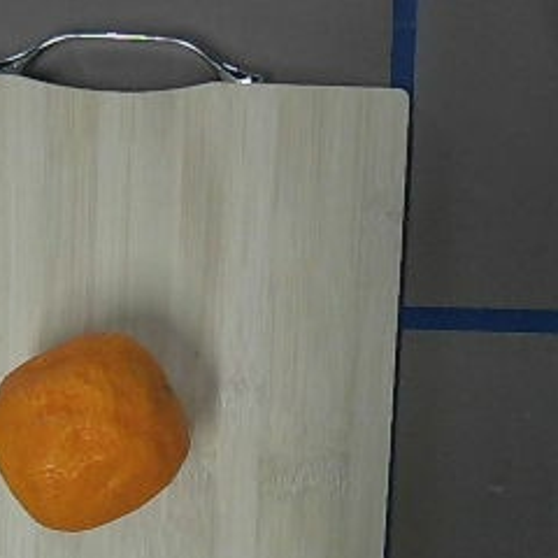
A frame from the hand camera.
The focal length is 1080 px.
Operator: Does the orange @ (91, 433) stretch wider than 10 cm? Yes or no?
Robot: No.
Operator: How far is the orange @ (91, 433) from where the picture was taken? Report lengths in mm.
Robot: It's about 393 mm away.
